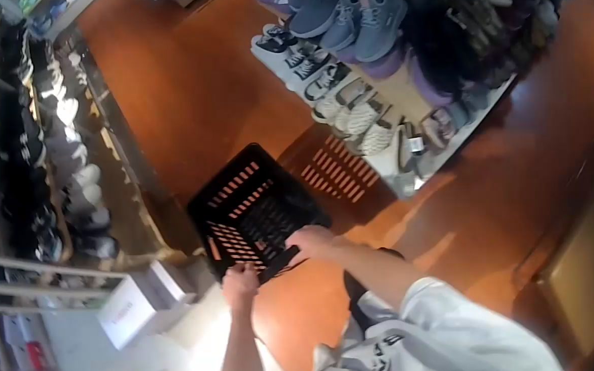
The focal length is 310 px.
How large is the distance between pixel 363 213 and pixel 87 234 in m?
1.199

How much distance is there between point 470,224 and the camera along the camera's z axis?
1251mm

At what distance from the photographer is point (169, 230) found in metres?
1.466

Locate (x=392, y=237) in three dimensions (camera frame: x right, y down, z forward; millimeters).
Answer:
(433, 232, 1333)

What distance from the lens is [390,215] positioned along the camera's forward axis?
136.4cm

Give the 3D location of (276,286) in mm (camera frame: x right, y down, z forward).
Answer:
(-80, 449, 1335)

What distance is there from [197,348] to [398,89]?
147.3 cm

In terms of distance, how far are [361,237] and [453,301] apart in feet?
3.476

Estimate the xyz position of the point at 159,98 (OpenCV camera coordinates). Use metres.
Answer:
(-0.799, -0.523, 1.656)

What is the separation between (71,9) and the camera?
6.717 feet

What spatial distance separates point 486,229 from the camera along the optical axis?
123.3cm

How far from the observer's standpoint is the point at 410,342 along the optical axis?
0.333 metres

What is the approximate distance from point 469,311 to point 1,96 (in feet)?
6.434

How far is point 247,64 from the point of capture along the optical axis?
5.189ft

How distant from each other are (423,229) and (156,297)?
121.2 centimetres

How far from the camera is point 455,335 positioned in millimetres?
269

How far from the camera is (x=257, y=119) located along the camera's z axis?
148.3cm

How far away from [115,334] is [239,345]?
97.3 centimetres
